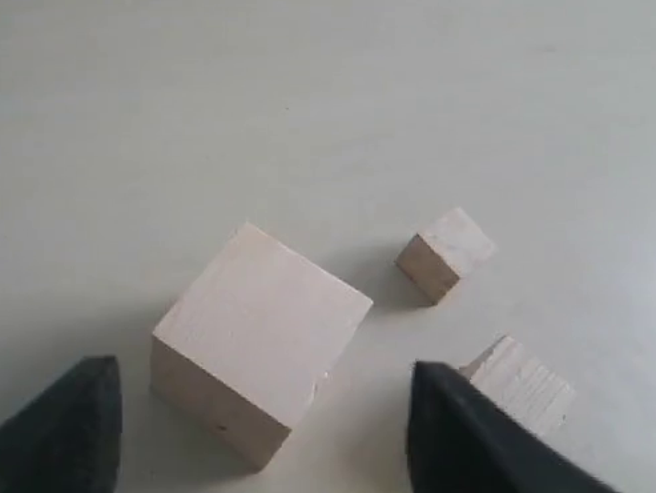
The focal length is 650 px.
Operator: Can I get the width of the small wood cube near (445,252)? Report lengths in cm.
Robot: roughly 5.3 centimeters
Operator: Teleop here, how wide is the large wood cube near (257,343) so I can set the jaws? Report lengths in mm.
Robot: roughly 77 millimeters
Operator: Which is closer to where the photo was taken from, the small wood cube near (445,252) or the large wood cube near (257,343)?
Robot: the large wood cube
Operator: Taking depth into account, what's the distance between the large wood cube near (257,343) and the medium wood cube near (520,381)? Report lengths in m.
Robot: roughly 0.144 meters
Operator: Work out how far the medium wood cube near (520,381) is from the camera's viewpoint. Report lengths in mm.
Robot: roughly 343 millimeters
